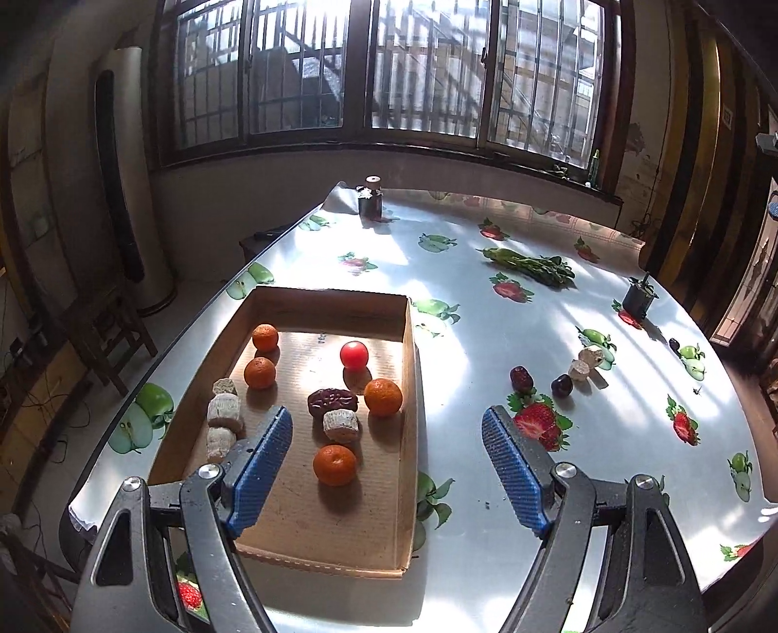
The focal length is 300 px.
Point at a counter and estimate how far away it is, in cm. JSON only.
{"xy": [486, 312], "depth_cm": 41.2}
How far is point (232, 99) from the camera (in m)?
1.198
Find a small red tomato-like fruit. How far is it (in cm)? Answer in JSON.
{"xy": [354, 355], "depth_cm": 29.7}
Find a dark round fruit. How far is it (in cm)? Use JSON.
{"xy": [562, 385], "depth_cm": 28.7}
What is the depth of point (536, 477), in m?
0.068
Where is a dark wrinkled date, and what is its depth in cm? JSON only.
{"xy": [332, 400], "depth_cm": 25.1}
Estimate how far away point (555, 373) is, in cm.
32.4
